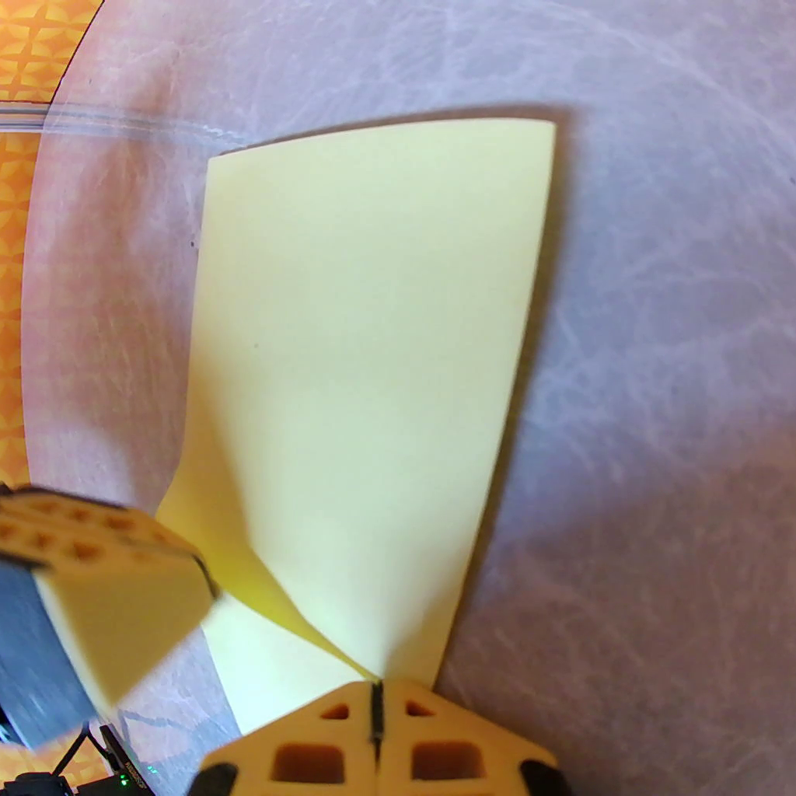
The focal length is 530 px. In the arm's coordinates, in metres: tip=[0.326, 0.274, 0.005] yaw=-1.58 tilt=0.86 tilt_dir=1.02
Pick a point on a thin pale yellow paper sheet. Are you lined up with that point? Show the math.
Thin pale yellow paper sheet: pixel (368, 263)
Where the gripper would land if lowered vertically: (389, 681)
Offset right in the image: about -0.002 m
Offset up in the image: about 0.077 m
Image right, in the arm's axes = (cos(yaw), sin(yaw)) = (cos(-1.58), sin(-1.58)) = (-0.009, -1.000)
Image up, in the arm's axes = (-sin(yaw), cos(yaw)) = (1.000, -0.009)
Move = offset right * image right + offset up * image up = -0.002 * (-0.009, -1.000) + 0.077 * (1.000, -0.009) = (0.077, 0.001) m
Goal = tip + move = (0.326, 0.274) + (0.077, 0.001) = (0.403, 0.275) m
Distance to move = sqrt(0.077^2 + 0.001^2) = 0.077 m
Lined up (within 0.02 m)? 0.077 >= 0.02, so no
